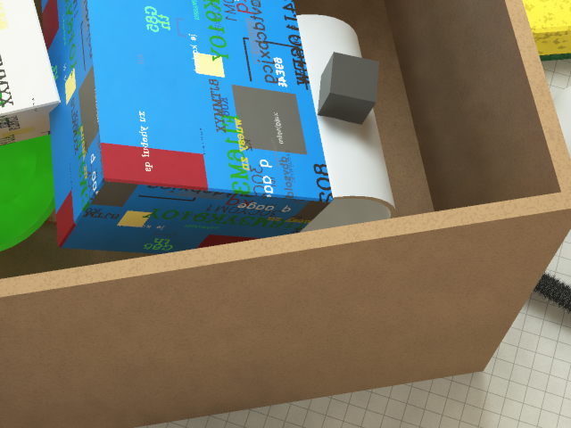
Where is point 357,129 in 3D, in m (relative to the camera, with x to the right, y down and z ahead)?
(0.037, -0.044, 0.534)

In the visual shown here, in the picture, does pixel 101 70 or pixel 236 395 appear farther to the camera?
pixel 236 395

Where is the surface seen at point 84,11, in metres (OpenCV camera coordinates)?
(-0.076, -0.077, 0.388)

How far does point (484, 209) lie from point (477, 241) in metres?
0.018

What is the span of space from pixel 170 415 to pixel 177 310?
0.166 m

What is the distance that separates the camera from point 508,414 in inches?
21.41

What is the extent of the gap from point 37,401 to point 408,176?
24.9 centimetres

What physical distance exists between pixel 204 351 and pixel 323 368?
0.261 ft

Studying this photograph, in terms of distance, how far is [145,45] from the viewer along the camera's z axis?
15.31 inches

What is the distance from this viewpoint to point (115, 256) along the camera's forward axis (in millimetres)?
580

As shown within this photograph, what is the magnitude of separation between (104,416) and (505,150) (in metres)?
0.241

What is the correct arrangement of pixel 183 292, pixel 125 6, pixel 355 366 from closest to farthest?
pixel 183 292 → pixel 125 6 → pixel 355 366

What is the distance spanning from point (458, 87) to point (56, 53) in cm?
18.6

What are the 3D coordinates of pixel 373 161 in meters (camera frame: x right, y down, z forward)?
(0.046, -0.027, 0.532)

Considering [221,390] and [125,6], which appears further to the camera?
[221,390]

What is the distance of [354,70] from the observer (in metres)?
0.517

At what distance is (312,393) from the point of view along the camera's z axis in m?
0.538

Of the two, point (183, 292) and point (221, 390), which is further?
point (221, 390)

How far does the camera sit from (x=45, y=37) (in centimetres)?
43.5

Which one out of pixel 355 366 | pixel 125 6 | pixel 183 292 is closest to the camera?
pixel 183 292

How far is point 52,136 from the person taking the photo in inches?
16.31

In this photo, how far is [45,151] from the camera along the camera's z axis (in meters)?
0.539

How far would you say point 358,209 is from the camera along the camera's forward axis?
578 mm
